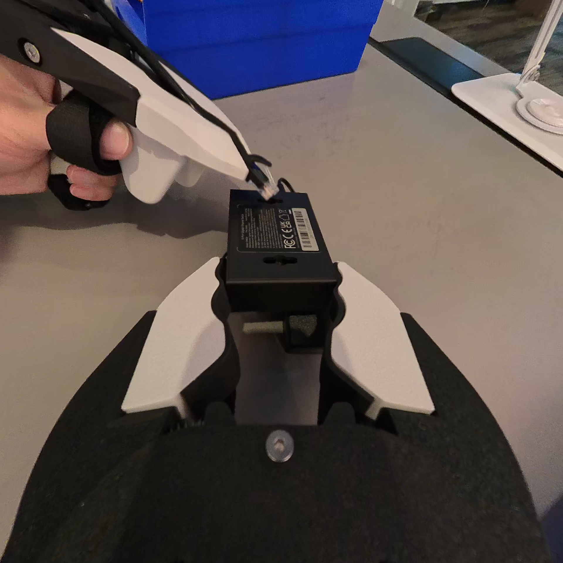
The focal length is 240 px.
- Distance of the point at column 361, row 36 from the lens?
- Somewhere near 30.9 centimeters.
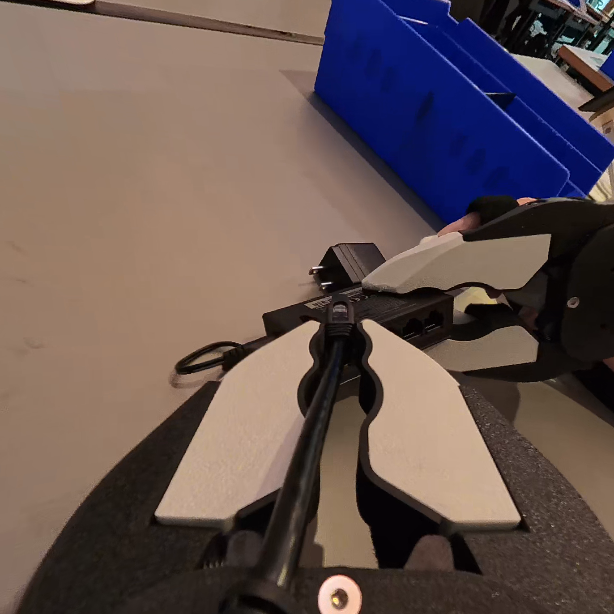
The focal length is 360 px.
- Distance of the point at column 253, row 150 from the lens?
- Somewhere near 32.1 centimeters.
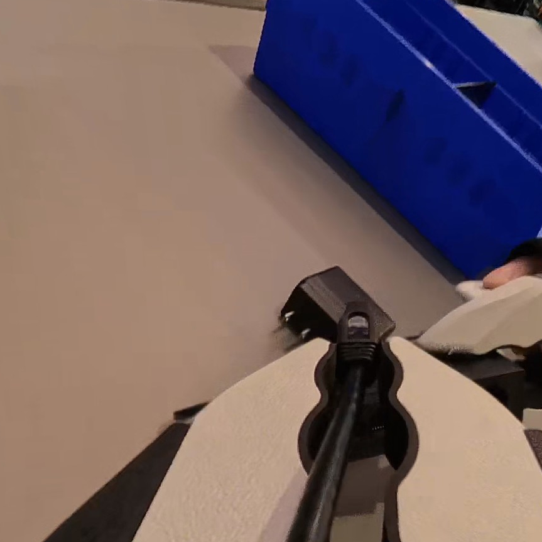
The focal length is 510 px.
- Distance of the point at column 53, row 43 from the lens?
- Somewhere near 39.7 centimeters.
